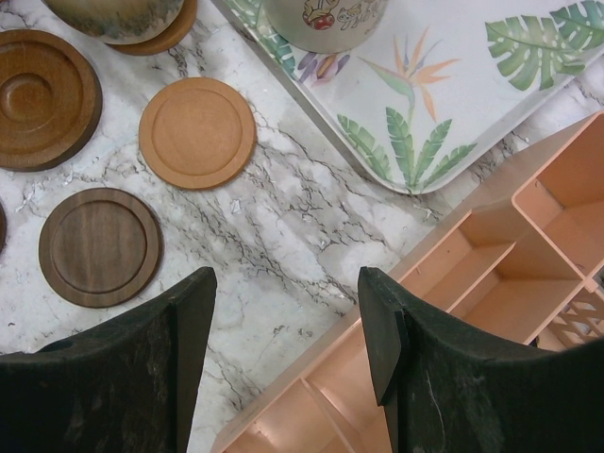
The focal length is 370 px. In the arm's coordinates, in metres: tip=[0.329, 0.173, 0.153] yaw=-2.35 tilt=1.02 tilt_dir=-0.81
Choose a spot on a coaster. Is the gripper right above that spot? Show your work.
Coaster: at (198, 126)
Where the gripper would land: (282, 277)
Error right in the picture: about -0.065 m
Error up in the picture: about 0.116 m
Picture right, in the arm's axes = (cos(yaw), sin(yaw)) = (cos(-2.35), sin(-2.35)) = (-0.703, -0.711)
Picture up, in the arm's axes = (-sin(yaw), cos(yaw)) = (0.711, -0.703)
Move = error right * picture right + error up * picture up = -0.065 * (-0.703, -0.711) + 0.116 * (0.711, -0.703) = (0.128, -0.035) m
Goal = tip + move = (0.329, 0.173) + (0.128, -0.035) = (0.457, 0.138) m
Distance to move = sqrt(0.128^2 + (-0.035)^2) = 0.133 m
Lined up (within 0.02 m)? 0.133 >= 0.02, so no
